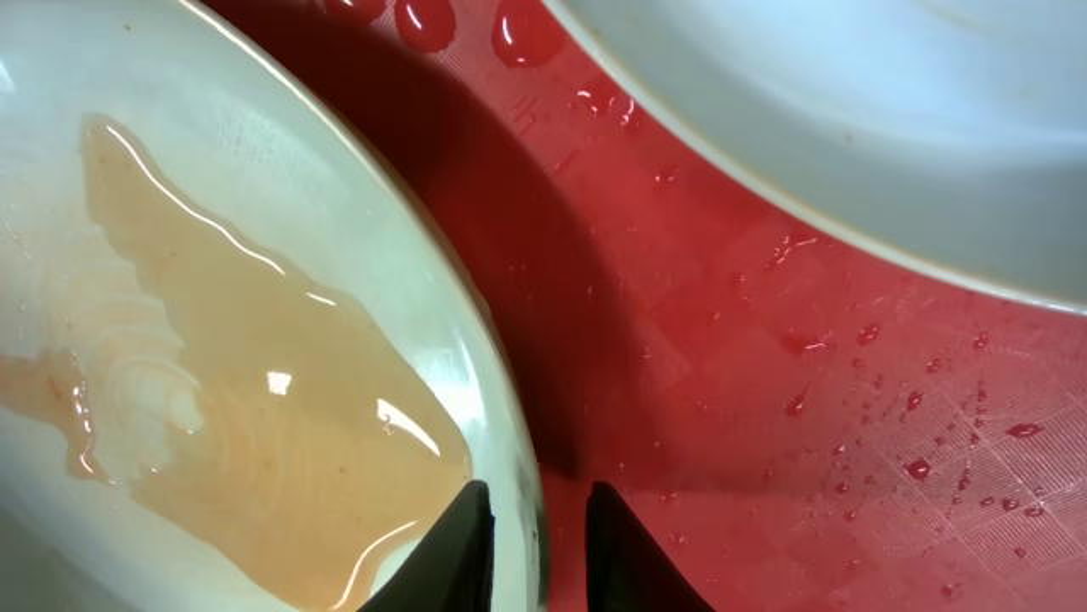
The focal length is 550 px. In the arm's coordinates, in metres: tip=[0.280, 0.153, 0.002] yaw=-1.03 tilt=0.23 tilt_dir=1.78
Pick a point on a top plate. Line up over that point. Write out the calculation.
Top plate: at (889, 111)
Where the gripper would land: (543, 488)
Error right in the picture ~ 0.044 m
Error up in the picture ~ 0.064 m
Picture right, in the arm's axes = (cos(yaw), sin(yaw)) = (cos(-1.03), sin(-1.03)) = (0.515, -0.857)
Picture up, in the arm's axes = (-sin(yaw), cos(yaw)) = (0.857, 0.515)
Move = error right * picture right + error up * picture up = 0.044 * (0.515, -0.857) + 0.064 * (0.857, 0.515) = (0.078, -0.005) m
New position = tip + move = (0.280, 0.153) + (0.078, -0.005) = (0.358, 0.148) m
Length of the move = sqrt(0.078**2 + (-0.005)**2) = 0.078 m
Lined up before moving (within 0.02 m)? 0.078 >= 0.02, so no
